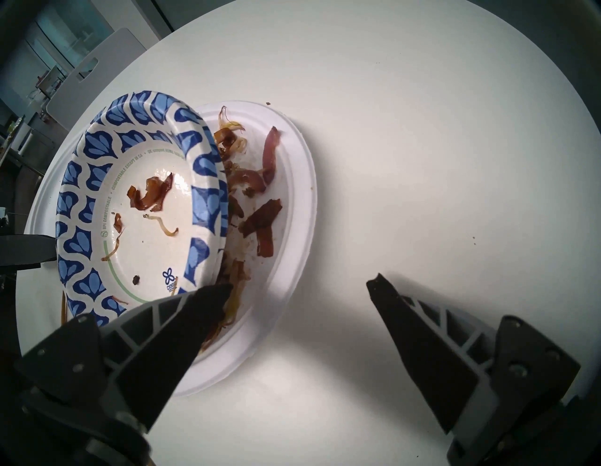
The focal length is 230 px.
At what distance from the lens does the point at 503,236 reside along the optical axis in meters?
0.123

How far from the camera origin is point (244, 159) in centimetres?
19.9

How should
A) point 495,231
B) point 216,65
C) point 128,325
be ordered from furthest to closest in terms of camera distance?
point 216,65
point 495,231
point 128,325

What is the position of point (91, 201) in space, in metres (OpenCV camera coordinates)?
(-0.177, -0.023, 0.171)

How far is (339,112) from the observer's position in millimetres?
196

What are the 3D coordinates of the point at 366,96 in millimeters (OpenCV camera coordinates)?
(62, -119, 196)

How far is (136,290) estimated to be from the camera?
17.0 centimetres

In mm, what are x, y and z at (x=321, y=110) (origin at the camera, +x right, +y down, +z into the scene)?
(21, -108, 203)

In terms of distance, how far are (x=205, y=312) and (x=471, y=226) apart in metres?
0.156

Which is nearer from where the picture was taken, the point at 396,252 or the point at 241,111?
the point at 396,252

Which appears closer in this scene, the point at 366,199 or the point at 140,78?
the point at 366,199

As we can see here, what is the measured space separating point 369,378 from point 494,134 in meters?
0.192

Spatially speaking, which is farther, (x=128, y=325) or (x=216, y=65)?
(x=216, y=65)

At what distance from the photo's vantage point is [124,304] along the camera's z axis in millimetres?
163

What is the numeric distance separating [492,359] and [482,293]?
0.083 meters

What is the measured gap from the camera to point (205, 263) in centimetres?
9.7

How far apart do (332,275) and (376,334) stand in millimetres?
43

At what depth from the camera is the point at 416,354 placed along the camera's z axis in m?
0.072

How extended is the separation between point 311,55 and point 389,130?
152 millimetres

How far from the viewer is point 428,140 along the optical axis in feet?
0.532

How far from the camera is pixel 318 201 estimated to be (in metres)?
0.167

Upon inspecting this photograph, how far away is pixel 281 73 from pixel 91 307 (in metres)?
0.291

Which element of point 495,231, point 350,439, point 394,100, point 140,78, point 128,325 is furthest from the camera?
point 140,78
